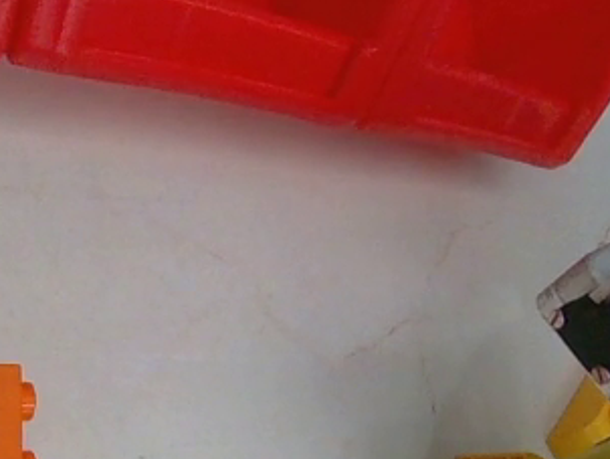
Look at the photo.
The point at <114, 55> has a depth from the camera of 8 inches.
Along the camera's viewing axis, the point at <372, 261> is 12 inches out.
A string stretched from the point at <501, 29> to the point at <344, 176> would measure 5 inches.
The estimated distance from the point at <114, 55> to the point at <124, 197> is 2 inches.
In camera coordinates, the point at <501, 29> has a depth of 14 inches.
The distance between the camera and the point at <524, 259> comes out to 14 inches.
